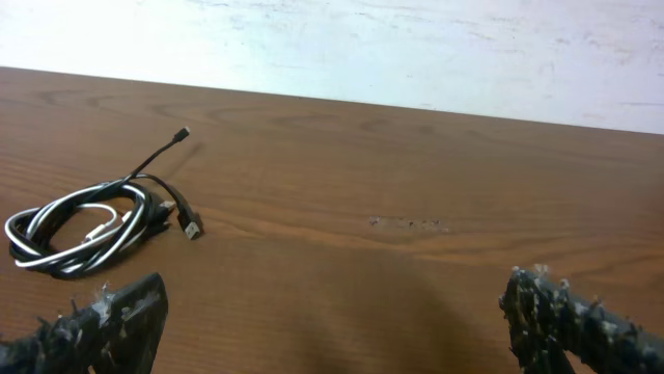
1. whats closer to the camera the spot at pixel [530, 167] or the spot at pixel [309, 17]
The spot at pixel [530, 167]
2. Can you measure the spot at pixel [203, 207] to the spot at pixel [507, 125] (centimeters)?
47.9cm
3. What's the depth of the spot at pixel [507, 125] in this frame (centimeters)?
54.3cm
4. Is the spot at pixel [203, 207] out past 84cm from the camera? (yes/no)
No
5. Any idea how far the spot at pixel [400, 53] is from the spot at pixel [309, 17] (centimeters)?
15.4cm
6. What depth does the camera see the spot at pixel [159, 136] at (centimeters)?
45.4cm
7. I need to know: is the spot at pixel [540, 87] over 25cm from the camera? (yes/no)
Yes
